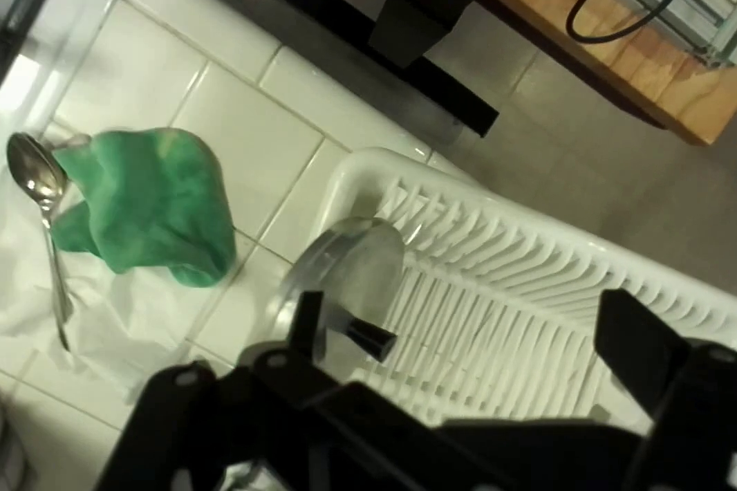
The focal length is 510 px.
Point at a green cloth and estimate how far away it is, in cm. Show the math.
Pixel: (151, 220)
Edge pixels: (144, 131), (144, 265)
Size in the image = 265 - 131 = 134 px
True size ≈ 11.4 cm
Distance = focal length · true size / size in the image = 510 · 11.4 / 134 = 43.4 cm
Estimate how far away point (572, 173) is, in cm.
152.1
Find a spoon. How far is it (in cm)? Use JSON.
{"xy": [37, 173], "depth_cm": 41.1}
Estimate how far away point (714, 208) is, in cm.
159.8
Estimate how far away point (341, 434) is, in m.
0.086
